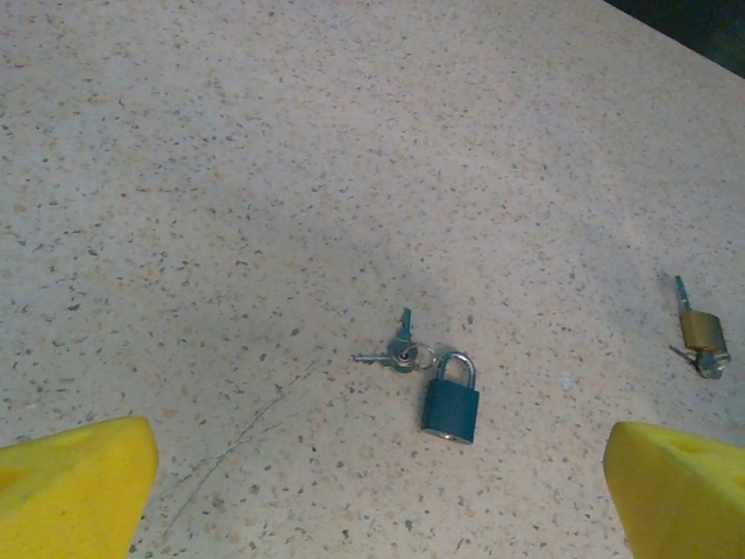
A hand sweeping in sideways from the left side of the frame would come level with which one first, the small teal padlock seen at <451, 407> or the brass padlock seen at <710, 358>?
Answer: the small teal padlock
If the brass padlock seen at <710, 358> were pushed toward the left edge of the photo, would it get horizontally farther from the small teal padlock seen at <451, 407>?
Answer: no
